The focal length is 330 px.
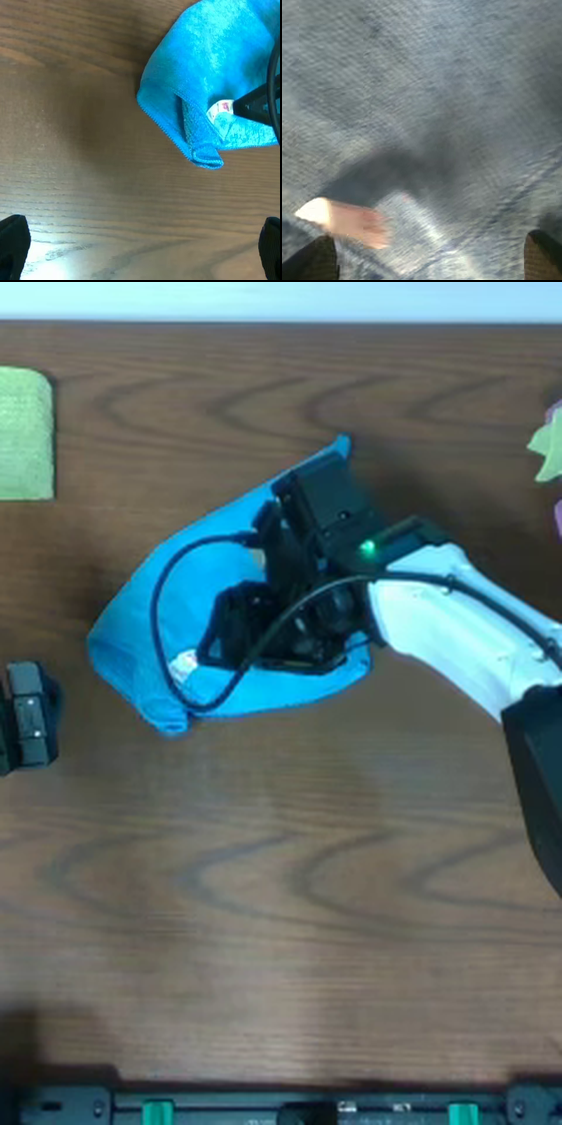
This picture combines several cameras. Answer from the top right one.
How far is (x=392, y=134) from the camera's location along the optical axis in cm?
11.7

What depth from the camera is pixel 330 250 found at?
0.091 metres

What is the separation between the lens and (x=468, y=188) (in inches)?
4.28

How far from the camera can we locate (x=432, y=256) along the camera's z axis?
123 millimetres

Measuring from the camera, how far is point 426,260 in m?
0.125

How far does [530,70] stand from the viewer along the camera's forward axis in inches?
3.42

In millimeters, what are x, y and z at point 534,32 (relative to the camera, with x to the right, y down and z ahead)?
(29, -28, 83)

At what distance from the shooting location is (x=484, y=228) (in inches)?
4.29

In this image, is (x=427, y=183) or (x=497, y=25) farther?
(x=427, y=183)

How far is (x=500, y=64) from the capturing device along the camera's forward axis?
0.299ft

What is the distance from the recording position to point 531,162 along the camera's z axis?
9.4 cm

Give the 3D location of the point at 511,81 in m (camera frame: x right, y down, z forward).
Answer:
(0.025, -0.016, 0.091)

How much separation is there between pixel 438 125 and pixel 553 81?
39 mm

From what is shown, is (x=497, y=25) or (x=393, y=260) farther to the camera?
(x=393, y=260)

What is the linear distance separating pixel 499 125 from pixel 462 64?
0.022 metres

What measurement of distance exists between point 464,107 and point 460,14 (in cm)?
2.8

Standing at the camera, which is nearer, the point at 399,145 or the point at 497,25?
the point at 497,25

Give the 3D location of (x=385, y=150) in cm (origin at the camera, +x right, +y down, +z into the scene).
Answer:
(-1.3, 0.4, 12.0)

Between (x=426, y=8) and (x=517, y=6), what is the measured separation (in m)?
0.028

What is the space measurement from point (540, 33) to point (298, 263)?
81 millimetres
